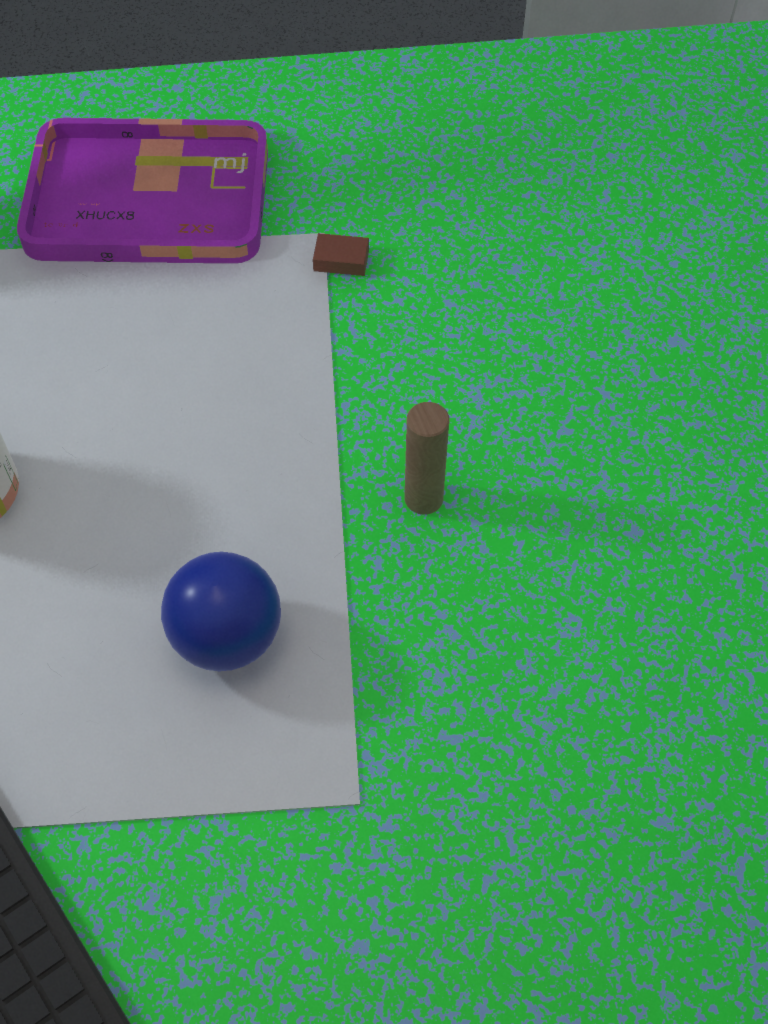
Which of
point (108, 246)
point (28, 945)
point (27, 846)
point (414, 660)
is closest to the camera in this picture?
point (28, 945)

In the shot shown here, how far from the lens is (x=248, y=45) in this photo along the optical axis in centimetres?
207.5

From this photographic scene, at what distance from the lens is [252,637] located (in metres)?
0.70

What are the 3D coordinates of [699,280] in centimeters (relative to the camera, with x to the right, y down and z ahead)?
(21.9, -16.1, 89.2)

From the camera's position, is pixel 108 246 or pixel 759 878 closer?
pixel 759 878

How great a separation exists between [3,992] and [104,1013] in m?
0.05

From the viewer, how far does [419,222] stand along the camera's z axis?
3.017 ft

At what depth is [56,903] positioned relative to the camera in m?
0.66

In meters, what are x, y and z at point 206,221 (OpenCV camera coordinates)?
(-0.126, -0.206, 0.913)

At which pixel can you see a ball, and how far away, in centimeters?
[221, 611], 68.6 centimeters

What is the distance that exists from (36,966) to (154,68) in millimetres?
679

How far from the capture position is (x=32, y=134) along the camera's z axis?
3.166 feet

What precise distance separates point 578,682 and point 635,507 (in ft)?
0.41

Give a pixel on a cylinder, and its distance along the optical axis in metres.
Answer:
[426,457], 0.738 metres

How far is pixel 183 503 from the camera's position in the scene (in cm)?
79.5

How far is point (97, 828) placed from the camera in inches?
27.22

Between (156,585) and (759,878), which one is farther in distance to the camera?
(156,585)

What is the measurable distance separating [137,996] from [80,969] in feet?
0.11

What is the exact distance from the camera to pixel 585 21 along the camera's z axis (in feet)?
6.10
